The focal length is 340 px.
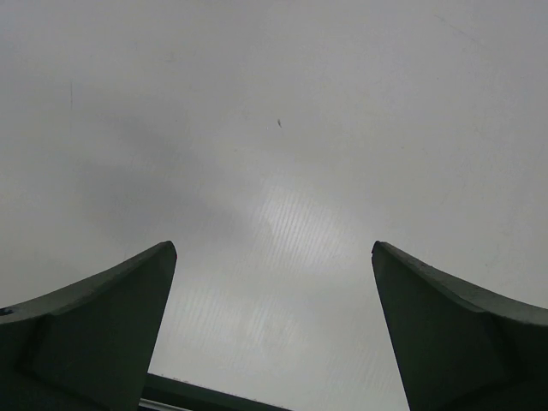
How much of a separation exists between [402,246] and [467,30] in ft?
0.787

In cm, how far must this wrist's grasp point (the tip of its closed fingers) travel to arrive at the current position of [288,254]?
18.7

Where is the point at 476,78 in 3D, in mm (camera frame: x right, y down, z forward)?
(217, -144, 360)

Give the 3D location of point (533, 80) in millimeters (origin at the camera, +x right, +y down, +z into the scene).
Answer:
(290, -147, 375)

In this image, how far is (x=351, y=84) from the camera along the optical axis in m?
0.332

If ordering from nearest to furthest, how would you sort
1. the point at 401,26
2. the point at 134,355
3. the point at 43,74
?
the point at 134,355 < the point at 43,74 < the point at 401,26

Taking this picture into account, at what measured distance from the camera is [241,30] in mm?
307

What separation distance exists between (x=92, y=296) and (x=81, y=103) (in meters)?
0.261

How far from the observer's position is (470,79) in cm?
35.9

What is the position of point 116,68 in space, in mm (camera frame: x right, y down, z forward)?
(-139, -124, 290)

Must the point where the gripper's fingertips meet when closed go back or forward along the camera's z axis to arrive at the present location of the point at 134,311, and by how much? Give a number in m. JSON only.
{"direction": "back", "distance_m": 0.042}

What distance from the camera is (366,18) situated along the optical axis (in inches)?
13.00

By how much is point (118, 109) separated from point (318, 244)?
0.223 metres

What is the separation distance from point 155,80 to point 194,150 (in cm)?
6.9

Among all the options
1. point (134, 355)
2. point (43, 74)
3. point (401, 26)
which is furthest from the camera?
point (401, 26)

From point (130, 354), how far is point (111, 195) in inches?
8.88

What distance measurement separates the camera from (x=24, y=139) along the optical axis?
0.281 m

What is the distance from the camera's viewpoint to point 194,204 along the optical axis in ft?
1.025

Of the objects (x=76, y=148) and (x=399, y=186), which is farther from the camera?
(x=399, y=186)

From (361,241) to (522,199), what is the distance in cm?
20.5

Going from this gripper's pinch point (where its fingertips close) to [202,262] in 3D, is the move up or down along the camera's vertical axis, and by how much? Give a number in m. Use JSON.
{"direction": "down", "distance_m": 0.032}

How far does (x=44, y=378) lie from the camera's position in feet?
0.221

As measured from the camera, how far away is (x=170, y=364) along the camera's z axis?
1.055ft

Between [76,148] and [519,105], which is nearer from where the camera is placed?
[76,148]

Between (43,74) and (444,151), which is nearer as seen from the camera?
(43,74)

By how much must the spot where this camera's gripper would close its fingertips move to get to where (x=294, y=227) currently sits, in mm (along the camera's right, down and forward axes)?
(19, -1, 183)

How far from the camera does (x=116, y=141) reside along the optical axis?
0.967 feet
